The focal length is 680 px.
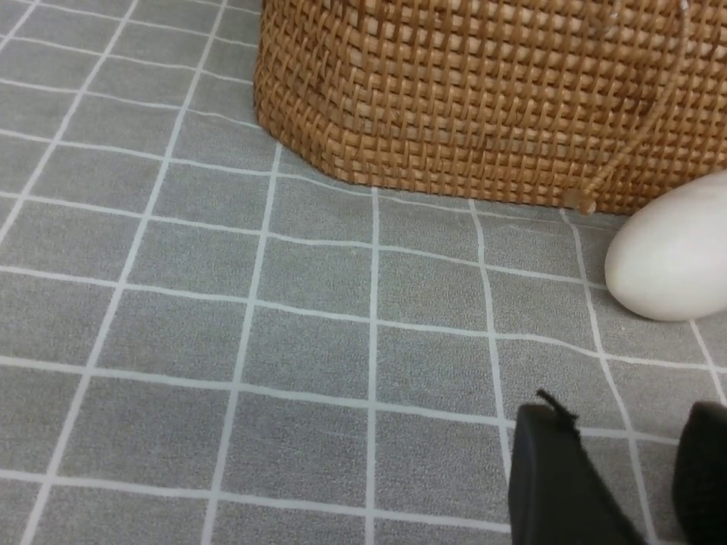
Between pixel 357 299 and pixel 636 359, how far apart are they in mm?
119

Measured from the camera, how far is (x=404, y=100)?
298mm

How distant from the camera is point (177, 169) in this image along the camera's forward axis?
0.309m

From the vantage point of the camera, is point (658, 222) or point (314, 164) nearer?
point (658, 222)

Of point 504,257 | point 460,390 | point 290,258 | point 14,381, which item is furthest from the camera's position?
point 504,257

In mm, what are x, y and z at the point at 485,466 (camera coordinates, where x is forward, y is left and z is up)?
(235, -42, -67)

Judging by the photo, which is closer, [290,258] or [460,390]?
[460,390]

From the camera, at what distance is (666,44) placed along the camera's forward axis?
0.945 ft

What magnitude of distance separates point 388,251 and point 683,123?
0.148 metres

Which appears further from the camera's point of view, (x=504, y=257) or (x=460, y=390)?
(x=504, y=257)

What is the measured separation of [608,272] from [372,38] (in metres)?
0.140

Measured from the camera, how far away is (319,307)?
0.882 feet

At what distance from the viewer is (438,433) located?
0.788ft

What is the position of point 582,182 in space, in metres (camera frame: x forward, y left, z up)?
(0.337, -0.107, 0.044)

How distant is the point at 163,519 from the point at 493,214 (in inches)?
8.16

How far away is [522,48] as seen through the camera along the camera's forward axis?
285 millimetres

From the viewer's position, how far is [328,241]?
296 mm

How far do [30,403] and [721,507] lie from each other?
0.195 meters

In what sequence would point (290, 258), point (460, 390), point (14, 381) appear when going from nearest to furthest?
point (14, 381), point (460, 390), point (290, 258)

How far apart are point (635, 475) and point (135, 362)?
0.180 metres

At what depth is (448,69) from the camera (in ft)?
0.948

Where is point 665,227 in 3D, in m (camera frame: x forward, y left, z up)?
(0.286, -0.125, 0.019)

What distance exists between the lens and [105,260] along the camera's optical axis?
10.34 inches
